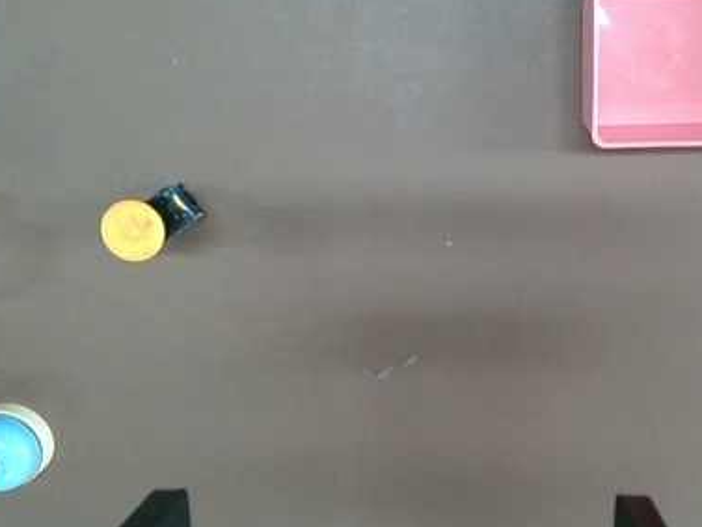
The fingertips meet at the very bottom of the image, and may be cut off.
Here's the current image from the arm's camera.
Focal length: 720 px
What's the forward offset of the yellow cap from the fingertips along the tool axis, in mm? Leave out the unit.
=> 289
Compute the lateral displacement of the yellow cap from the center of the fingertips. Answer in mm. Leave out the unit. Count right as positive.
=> -188
